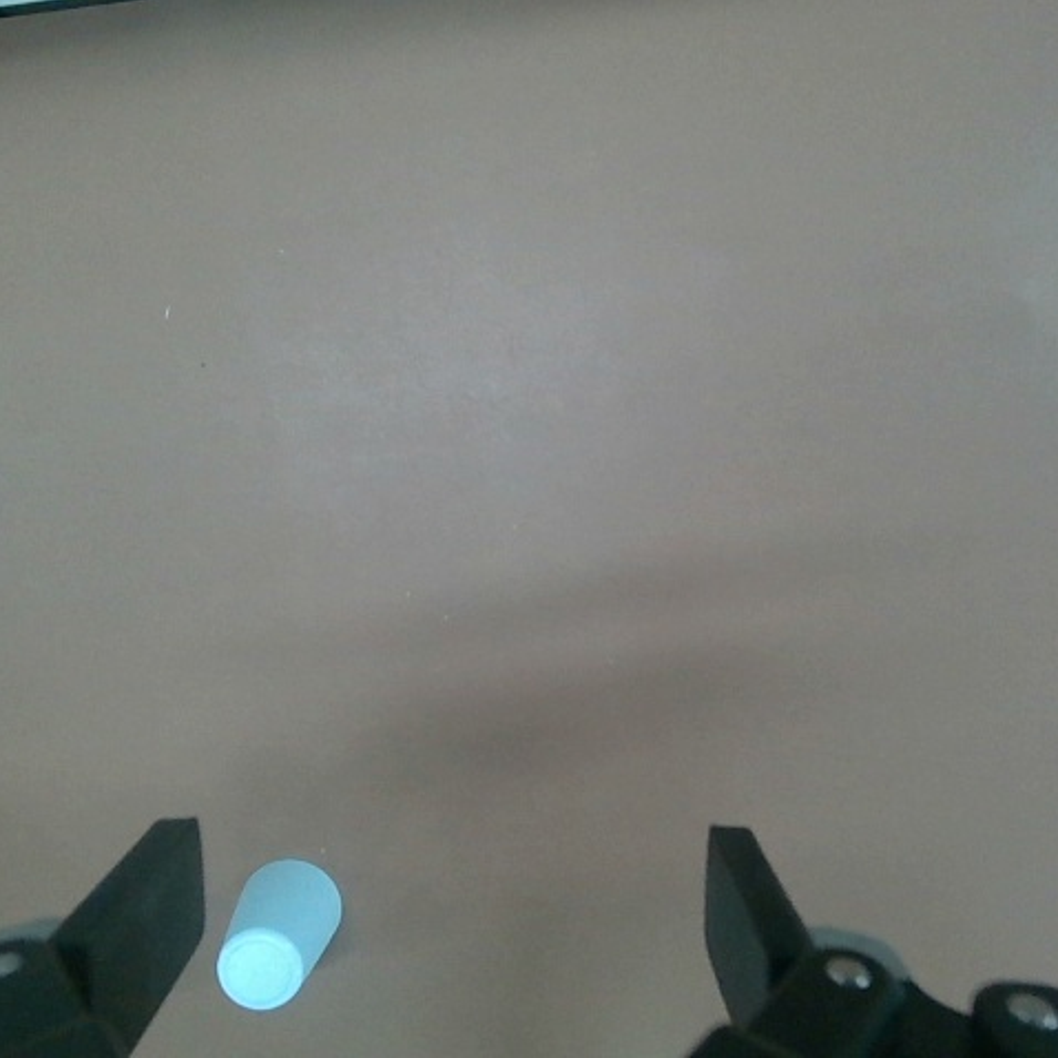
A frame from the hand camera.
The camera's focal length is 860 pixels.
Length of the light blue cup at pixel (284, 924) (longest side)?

About 10.6 cm, I think.

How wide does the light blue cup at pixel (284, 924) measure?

My estimate is 6.4 cm.

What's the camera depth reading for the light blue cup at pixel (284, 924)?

Roughly 56.3 cm from the viewpoint.

